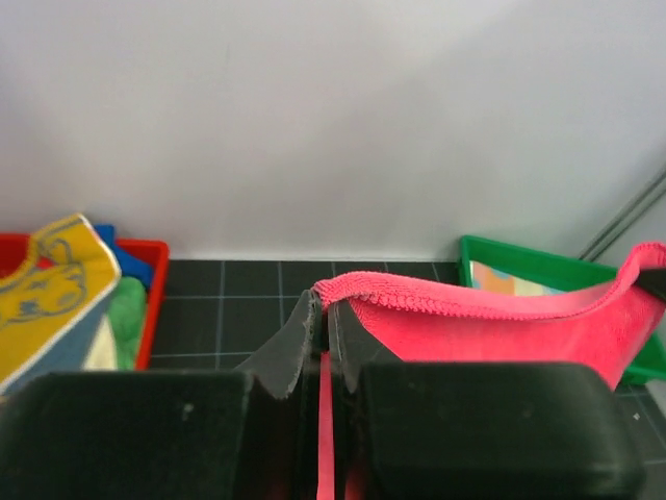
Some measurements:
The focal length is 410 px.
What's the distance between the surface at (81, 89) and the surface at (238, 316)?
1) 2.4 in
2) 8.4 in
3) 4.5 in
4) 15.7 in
4) 15.7 in
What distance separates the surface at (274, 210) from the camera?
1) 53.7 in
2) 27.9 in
2) 27.9 in
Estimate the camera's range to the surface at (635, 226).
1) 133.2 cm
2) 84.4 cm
2) 84.4 cm
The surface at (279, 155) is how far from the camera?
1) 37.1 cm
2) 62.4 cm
2) 62.4 cm
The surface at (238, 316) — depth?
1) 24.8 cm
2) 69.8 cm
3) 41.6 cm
2) 69.8 cm
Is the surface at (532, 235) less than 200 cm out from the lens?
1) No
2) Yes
2) Yes
